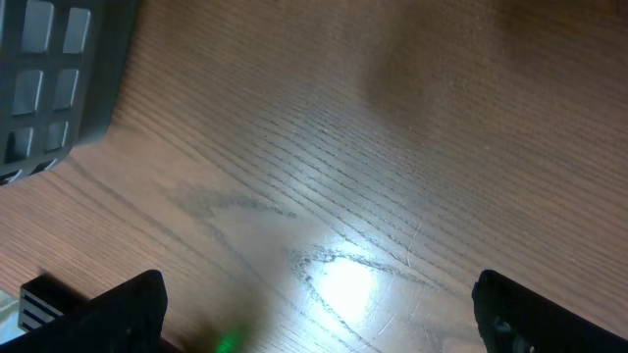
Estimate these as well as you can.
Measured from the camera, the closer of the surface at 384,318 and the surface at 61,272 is the surface at 384,318.
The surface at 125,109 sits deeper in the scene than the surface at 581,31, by 88 millimeters.
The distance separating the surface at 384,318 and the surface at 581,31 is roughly 214 millimeters.
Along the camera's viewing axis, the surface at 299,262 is 246 millimeters out.
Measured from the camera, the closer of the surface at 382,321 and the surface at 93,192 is the surface at 382,321.
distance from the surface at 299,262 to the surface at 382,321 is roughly 77 millimeters
